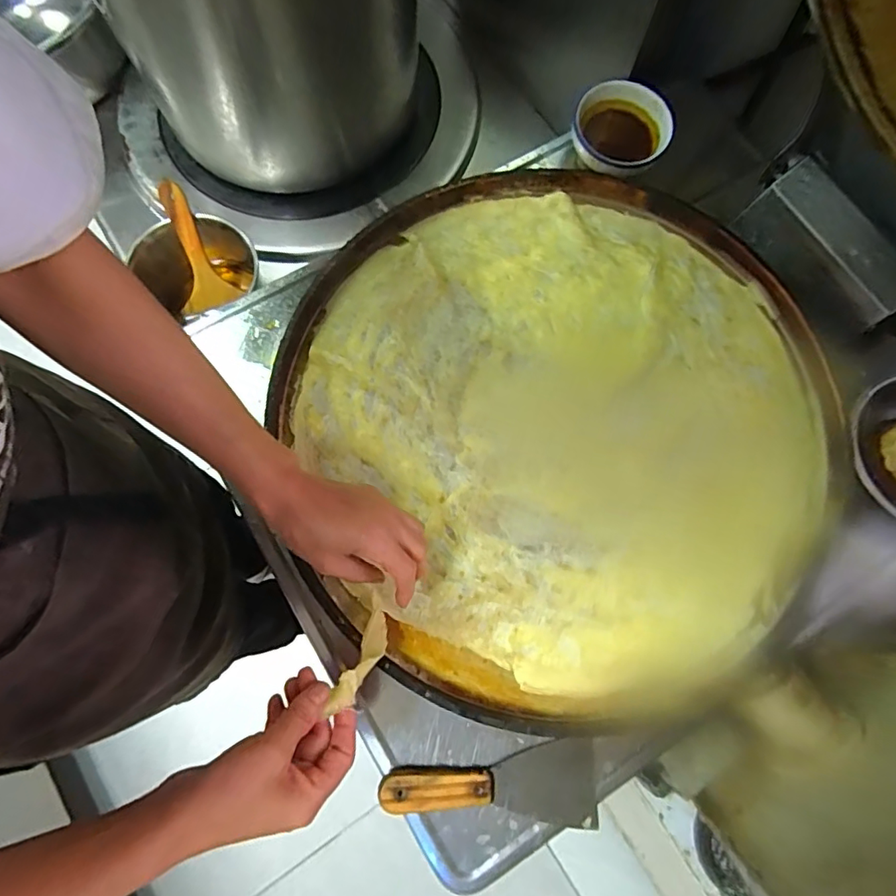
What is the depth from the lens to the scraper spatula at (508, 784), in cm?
45.0
